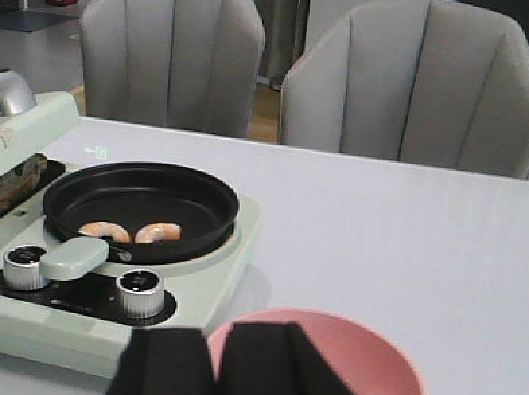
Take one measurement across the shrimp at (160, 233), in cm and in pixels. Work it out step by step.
True span ~ 3.4 cm
Edges: (137, 233), (179, 233)
Span in the image = 179 - 137 = 42 px
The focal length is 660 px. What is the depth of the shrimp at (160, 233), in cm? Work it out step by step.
Depth = focal length * true span / span in the image = 660 * 3.4 / 42 = 53.4 cm
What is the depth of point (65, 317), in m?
0.431
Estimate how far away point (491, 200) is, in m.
0.799
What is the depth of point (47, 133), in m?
0.576
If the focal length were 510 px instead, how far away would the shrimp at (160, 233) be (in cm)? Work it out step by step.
Depth = focal length * true span / span in the image = 510 * 3.4 / 42 = 41.3 cm
